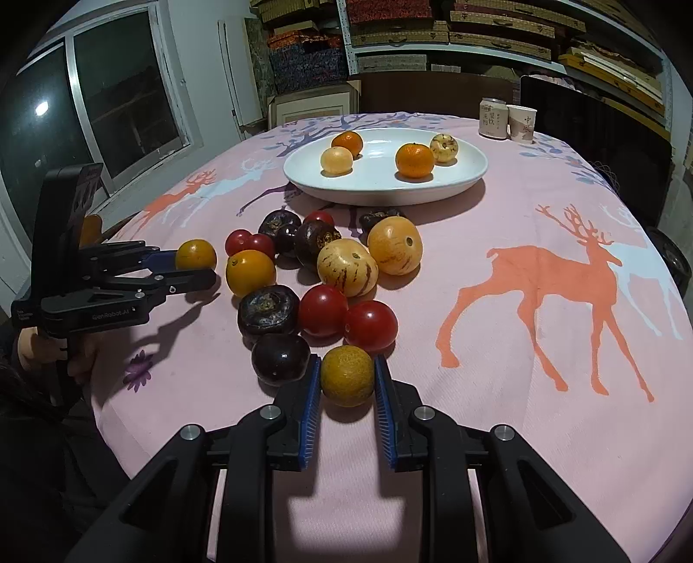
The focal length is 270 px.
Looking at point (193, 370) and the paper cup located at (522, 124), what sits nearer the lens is point (193, 370).
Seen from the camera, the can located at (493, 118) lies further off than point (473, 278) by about 8.9 inches.
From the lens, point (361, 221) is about 8.6 inches away.
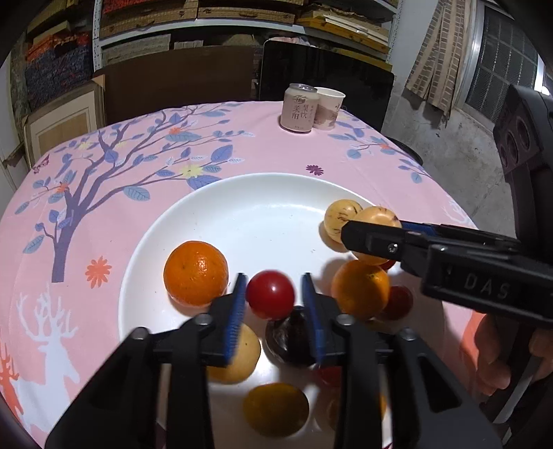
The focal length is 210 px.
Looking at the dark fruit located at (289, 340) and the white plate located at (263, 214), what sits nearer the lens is the dark fruit.
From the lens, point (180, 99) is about 36.0 inches away.
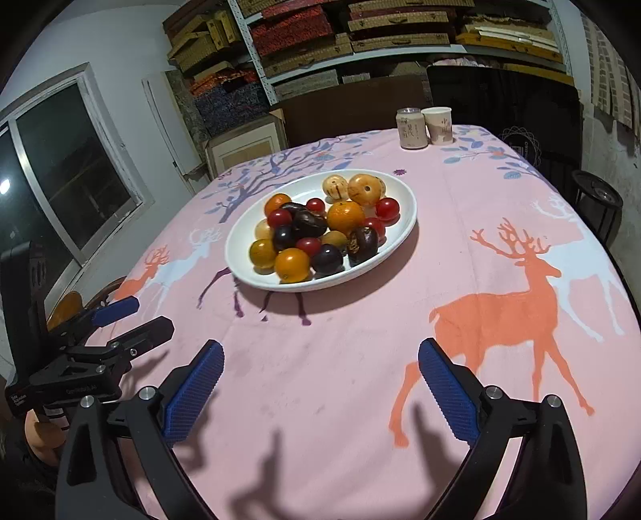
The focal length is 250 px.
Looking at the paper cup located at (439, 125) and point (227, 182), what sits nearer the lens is the paper cup located at (439, 125).
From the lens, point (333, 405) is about 6.8 inches away.
